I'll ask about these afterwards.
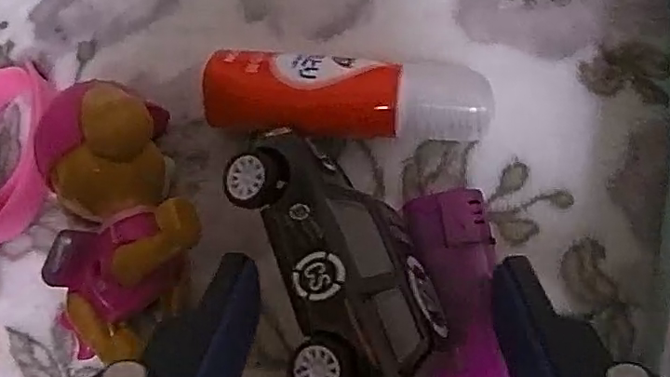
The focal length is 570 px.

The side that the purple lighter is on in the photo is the right.
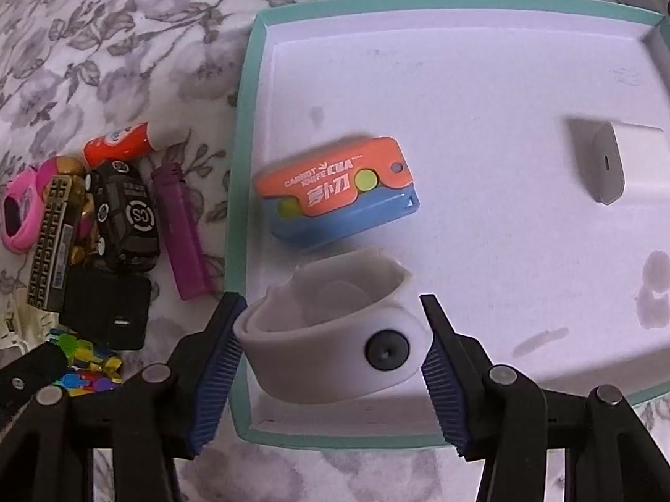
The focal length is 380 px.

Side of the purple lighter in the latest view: left.
